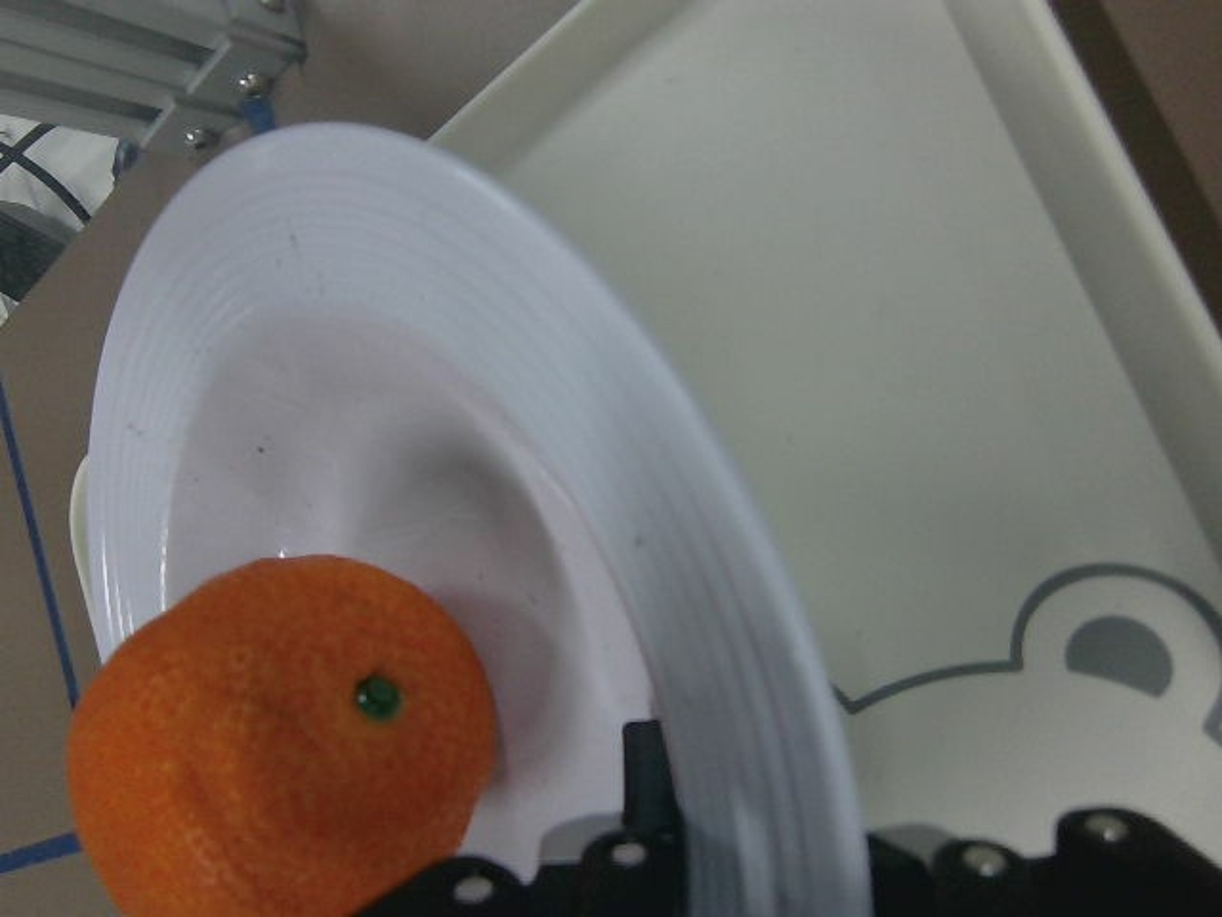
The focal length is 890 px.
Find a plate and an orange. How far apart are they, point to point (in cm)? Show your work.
Plate: at (363, 362), depth ≈ 16.6 cm
Orange: at (281, 749), depth ≈ 14.9 cm
Gap across the image ≈ 6.8 cm
Depth gap = 16.6 - 14.9 = 1.7 cm
Straight-line distance = √(gap across the image² + depth gap²) = √(6.8² + 1.7²) = 7.0 cm
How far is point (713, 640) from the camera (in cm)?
11.8
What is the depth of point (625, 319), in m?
0.114
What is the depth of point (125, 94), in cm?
26.2
